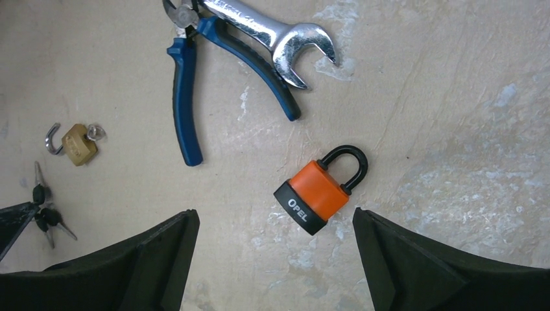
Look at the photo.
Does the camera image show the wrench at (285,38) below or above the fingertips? Above
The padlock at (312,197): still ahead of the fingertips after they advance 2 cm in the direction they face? Yes
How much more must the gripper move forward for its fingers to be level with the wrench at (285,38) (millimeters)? 132 mm
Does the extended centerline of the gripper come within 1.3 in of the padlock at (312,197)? No
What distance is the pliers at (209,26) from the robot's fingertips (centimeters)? 15.7 cm
